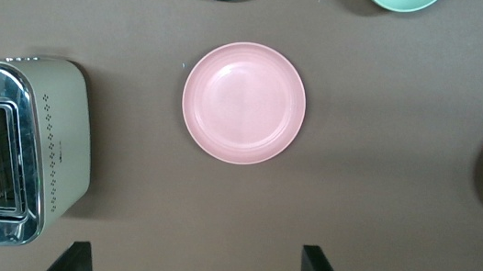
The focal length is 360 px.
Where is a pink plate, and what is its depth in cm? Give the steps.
Pixel: (243, 102)
Opposite edges: (182, 103), (306, 103)
Size in the image = 306 − 182 = 124 px
True size ≈ 20.2 cm
Distance = focal length × true size / size in the image = 360 × 20.2 / 124 = 58.6 cm
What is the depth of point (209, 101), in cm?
60.1
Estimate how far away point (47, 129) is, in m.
0.472
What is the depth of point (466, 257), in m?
0.628
